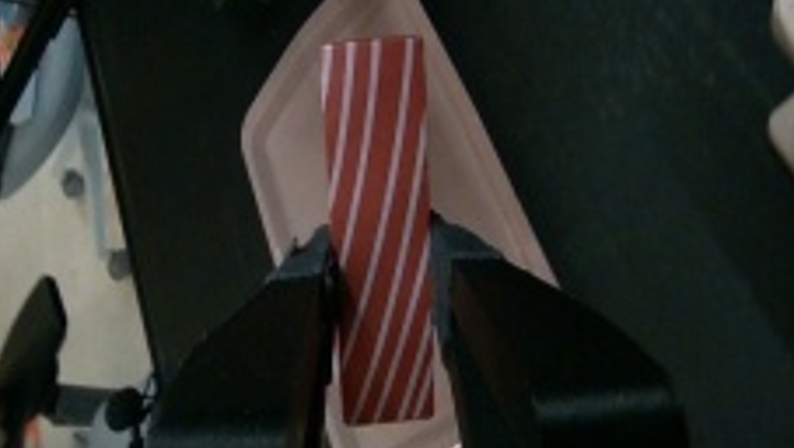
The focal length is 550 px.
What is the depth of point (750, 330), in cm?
19.8
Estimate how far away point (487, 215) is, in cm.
26.6
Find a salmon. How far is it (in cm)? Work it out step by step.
Position in the image: (379, 218)
Opposite edges: (331, 232), (429, 229)
Size in pixels = √((429 - 331)² + (232 - 229)²) = 98 px
Real size ≈ 2.2 cm
Depth = focal length · real size / size in pixels = 550 · 2.2 / 98 = 12.3 cm
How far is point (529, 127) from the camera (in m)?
0.259
